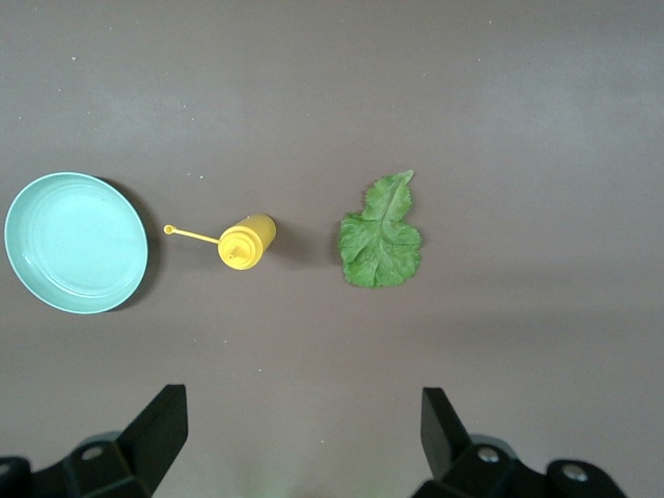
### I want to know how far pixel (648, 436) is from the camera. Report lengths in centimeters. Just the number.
61.0

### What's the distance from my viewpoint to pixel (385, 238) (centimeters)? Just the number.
55.1

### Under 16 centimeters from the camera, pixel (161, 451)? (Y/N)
Y

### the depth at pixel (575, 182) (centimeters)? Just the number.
54.3

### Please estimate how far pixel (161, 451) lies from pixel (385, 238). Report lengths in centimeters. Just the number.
44.9

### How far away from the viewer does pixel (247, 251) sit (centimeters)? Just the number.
41.7

